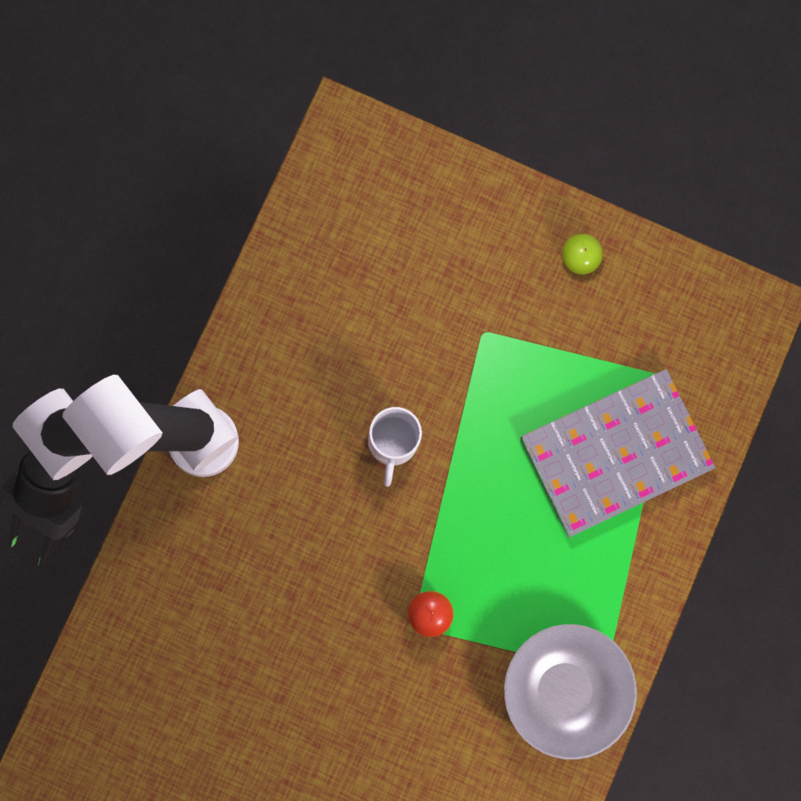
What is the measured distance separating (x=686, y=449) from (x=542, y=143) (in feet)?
3.980

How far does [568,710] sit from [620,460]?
14.62 inches

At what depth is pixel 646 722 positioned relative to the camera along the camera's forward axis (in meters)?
3.398

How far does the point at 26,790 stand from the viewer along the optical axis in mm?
2430

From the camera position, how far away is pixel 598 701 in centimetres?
248.1

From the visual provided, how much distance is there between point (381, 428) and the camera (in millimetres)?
2530

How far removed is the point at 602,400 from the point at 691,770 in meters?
1.159

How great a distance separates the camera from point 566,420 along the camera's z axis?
8.280ft

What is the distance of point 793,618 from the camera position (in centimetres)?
344.4

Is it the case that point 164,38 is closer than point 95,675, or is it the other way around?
point 95,675

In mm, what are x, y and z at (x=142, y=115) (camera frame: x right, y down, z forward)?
(-531, -586, 3535)

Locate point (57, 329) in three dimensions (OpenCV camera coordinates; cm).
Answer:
(-69.1, -14.3, 345.8)

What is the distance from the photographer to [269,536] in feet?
8.208

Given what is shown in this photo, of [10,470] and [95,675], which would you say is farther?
[10,470]

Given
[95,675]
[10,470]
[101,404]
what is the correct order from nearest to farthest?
[101,404] → [95,675] → [10,470]

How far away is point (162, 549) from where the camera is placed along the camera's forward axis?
2491mm

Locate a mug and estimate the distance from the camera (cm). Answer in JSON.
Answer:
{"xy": [394, 438], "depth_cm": 252.9}

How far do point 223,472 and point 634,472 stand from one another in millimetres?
601
